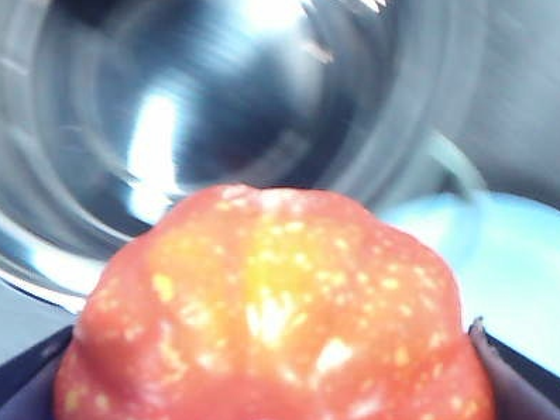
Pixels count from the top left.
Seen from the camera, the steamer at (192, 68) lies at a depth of 35.4cm.
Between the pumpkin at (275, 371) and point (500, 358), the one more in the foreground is the pumpkin at (275, 371).
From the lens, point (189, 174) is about 34.9cm away.
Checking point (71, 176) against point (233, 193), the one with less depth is point (233, 193).
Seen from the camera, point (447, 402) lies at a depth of 10.0cm.
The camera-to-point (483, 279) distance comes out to 36.7cm.
